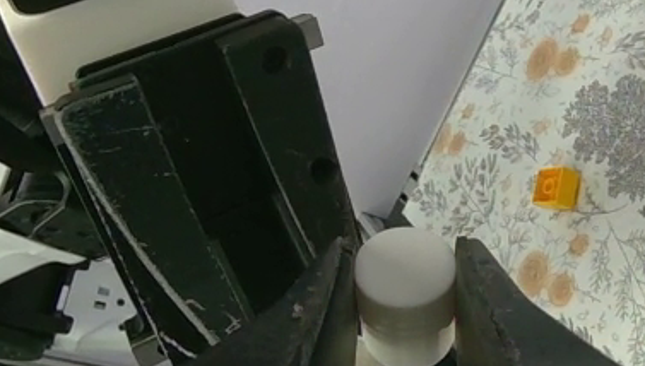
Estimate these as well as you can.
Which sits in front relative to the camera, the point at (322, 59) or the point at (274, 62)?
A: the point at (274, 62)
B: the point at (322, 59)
A
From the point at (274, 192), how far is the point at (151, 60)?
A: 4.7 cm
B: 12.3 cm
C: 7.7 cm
A
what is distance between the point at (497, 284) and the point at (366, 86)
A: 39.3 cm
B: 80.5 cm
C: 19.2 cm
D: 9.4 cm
B
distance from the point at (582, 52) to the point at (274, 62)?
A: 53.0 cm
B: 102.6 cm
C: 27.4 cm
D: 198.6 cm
A
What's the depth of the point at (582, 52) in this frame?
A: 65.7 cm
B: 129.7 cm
A
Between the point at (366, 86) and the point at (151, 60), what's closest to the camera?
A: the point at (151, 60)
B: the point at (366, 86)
A
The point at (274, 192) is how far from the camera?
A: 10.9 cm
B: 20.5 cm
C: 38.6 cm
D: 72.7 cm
B
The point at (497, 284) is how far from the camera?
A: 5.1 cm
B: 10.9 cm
B
